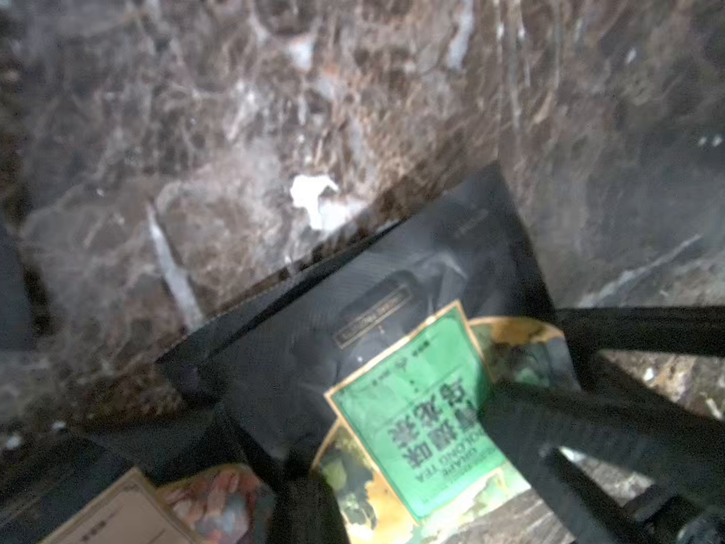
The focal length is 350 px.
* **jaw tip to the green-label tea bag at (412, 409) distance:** 0.04 m
